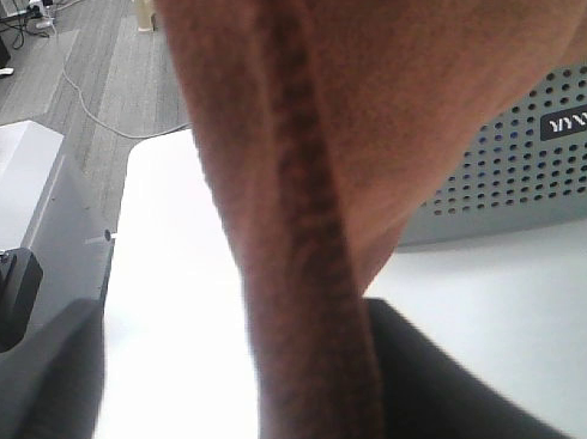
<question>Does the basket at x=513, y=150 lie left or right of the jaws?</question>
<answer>To grasp the basket at x=513, y=150, the jaws have to slide right.</answer>
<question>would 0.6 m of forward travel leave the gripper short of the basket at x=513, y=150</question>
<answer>No</answer>
